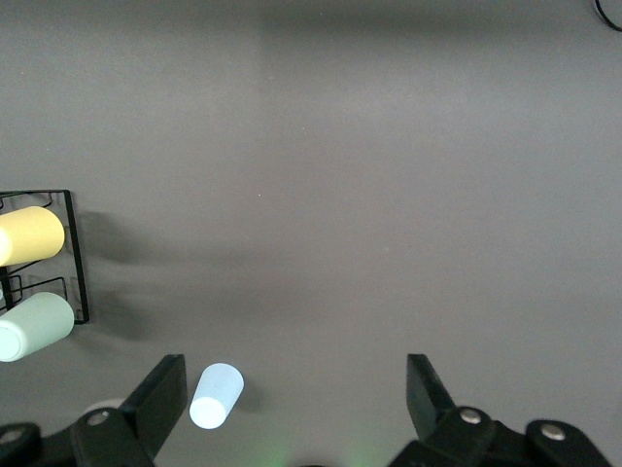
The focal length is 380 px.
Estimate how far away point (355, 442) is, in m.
0.687
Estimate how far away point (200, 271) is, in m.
0.614
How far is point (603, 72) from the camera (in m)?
0.522
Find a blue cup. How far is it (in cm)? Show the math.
Position in the image: (216, 395)
Edge pixels: (199, 427), (230, 364)
Span in pixels = √((230 − 199)² + (427 − 364)²) = 70 px
True span ≈ 10.9 cm
Distance from the camera = focal length × true span ÷ span in pixels = 380 × 10.9 ÷ 70 = 59.2 cm
